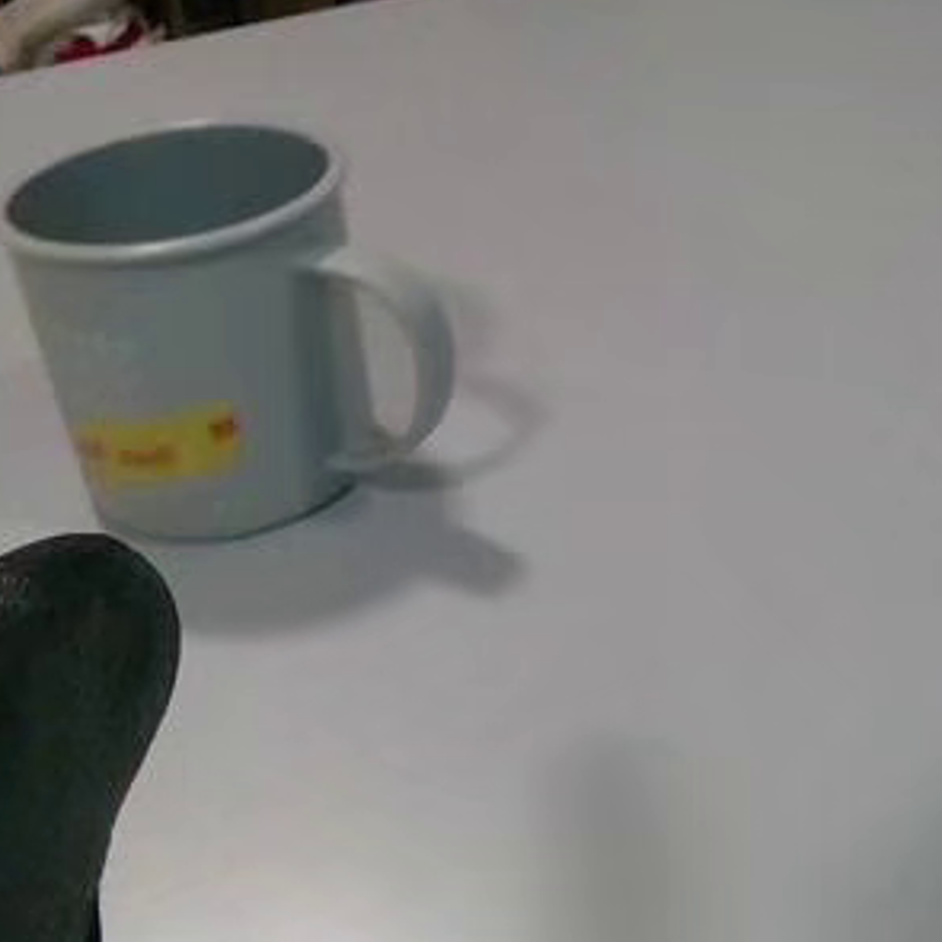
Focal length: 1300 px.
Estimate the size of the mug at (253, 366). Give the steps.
Actual size ≈ 10.1 cm
Edges: (174, 130), (303, 515)
Apparent size = √((303 - 174)² + (515 - 130)²) = 406 px
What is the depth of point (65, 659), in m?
0.08
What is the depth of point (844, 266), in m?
0.39
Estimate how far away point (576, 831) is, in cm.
22.5
